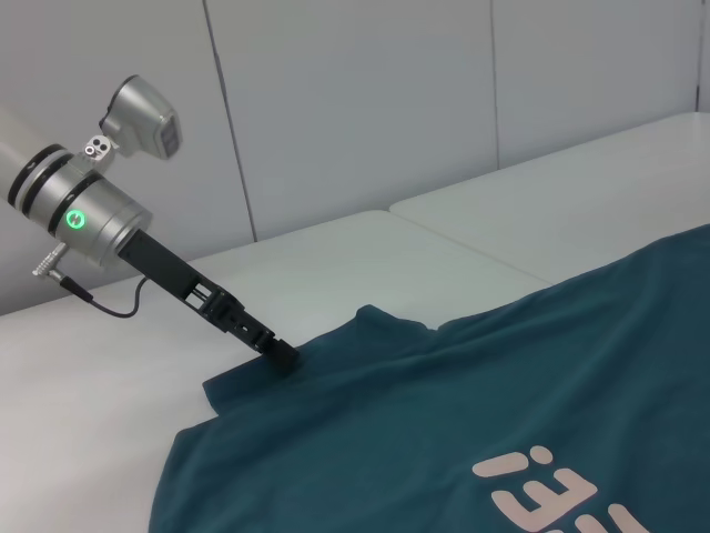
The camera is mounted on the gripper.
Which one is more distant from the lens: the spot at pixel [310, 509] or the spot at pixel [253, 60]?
The spot at pixel [253, 60].
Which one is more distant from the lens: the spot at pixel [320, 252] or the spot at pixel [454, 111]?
The spot at pixel [454, 111].
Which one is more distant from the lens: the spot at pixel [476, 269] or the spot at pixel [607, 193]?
The spot at pixel [607, 193].
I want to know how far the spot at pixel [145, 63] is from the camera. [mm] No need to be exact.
Approximately 780 millimeters.
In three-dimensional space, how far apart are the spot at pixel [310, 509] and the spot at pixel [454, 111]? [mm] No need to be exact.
Approximately 695 millimeters.
